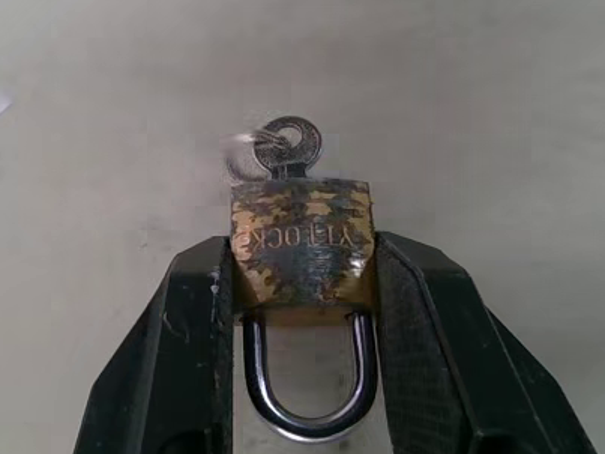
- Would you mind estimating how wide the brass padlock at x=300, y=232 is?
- Just about 2.0 cm.
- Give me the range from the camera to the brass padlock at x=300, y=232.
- Estimated at 9.0 cm.
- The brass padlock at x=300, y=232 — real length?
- Roughly 5.4 cm at its longest.
